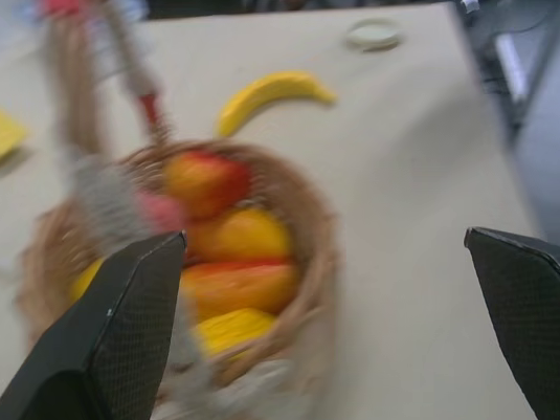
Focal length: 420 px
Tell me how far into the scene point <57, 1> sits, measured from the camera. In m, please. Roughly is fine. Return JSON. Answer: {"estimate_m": 0.12}
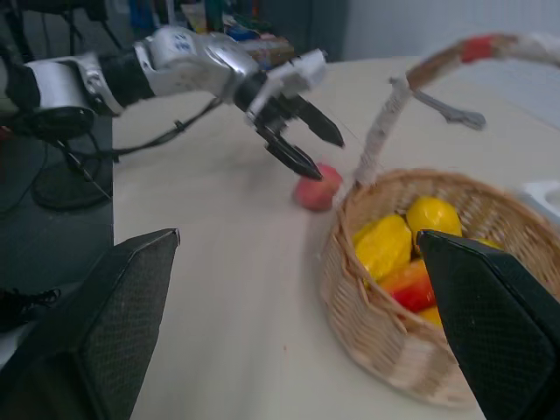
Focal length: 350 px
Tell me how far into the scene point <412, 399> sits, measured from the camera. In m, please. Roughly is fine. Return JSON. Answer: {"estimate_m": 0.27}
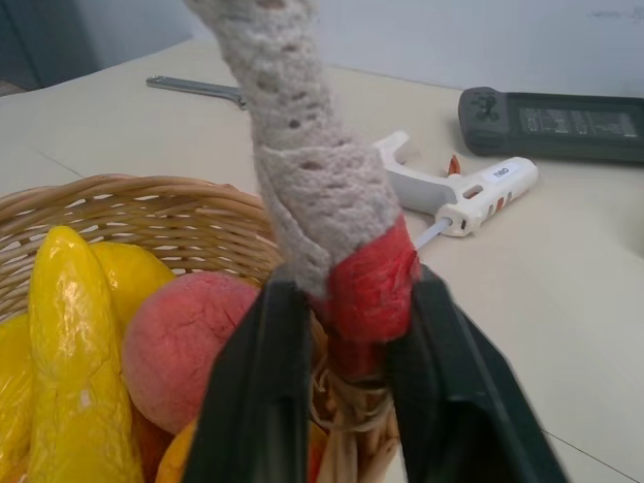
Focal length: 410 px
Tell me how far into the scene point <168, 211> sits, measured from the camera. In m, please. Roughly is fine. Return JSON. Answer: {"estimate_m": 0.20}
